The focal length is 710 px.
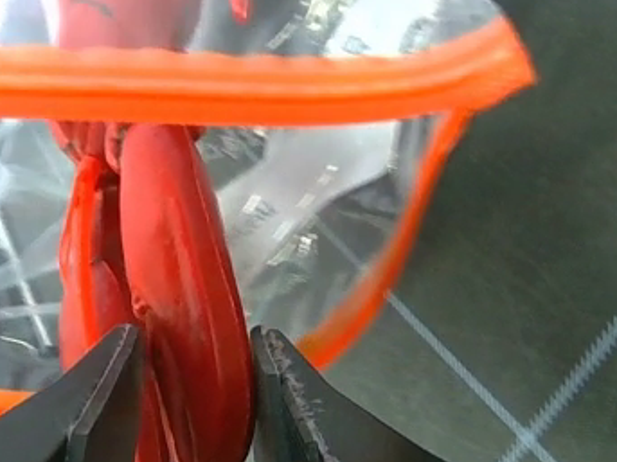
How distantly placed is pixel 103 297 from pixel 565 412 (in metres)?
0.11

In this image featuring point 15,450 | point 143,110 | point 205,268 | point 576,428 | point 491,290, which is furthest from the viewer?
point 491,290

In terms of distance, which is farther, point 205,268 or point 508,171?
point 508,171

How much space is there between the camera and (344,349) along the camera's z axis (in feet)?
0.74

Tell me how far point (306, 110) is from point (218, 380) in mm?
48

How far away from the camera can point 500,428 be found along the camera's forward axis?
0.604 ft

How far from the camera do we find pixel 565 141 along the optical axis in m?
0.18

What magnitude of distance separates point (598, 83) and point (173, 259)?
0.11 meters

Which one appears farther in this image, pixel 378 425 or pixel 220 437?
pixel 220 437

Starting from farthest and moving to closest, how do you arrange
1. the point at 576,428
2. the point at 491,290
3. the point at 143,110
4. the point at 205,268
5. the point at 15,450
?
the point at 491,290 > the point at 576,428 > the point at 205,268 > the point at 143,110 > the point at 15,450

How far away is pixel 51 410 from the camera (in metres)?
0.09

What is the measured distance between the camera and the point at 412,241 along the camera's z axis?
211 mm

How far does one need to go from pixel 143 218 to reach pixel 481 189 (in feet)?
0.32

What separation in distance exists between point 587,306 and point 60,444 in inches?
5.17

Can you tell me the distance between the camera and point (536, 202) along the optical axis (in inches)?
7.23

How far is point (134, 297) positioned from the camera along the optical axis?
0.14 metres

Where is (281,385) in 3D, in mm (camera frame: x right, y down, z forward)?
(-4, 24, 107)

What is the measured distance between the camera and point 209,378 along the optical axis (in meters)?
0.12

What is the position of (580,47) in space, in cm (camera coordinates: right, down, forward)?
(6.4, -4.3, 18.0)

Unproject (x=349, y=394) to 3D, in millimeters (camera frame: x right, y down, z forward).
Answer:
(13, 52, 225)

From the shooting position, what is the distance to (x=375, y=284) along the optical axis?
21.2 cm

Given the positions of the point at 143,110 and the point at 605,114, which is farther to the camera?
the point at 605,114

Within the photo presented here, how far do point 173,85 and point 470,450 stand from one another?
0.13 m
